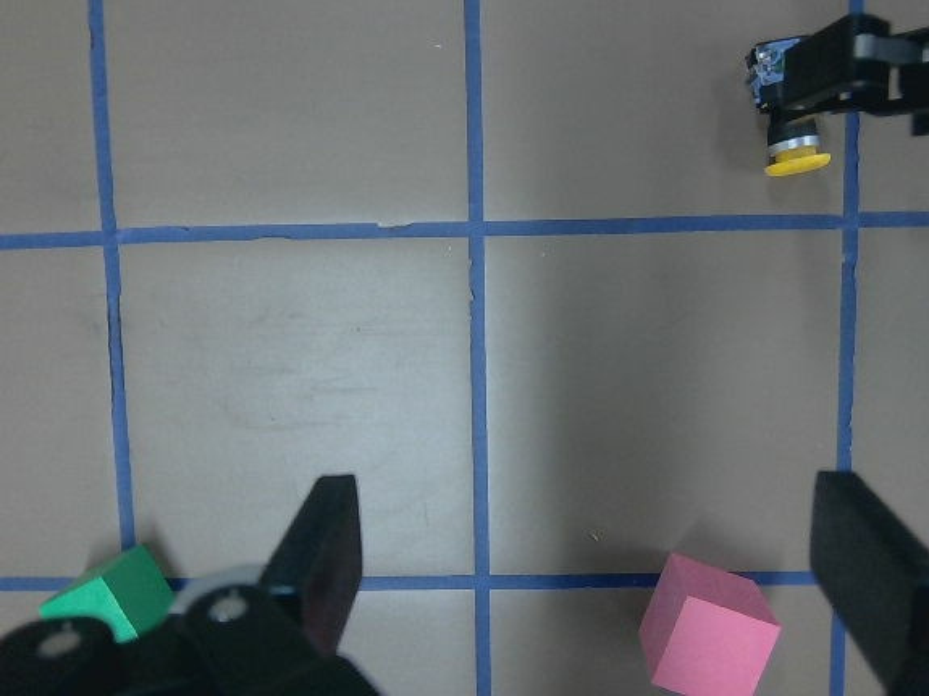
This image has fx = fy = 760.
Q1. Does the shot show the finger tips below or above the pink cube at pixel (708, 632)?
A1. above

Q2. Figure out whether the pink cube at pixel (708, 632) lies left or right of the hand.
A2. right

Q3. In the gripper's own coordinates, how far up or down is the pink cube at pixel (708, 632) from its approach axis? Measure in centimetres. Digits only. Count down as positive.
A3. 21.2

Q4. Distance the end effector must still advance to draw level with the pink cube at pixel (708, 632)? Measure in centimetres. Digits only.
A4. 25.4

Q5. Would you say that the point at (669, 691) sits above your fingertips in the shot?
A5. no

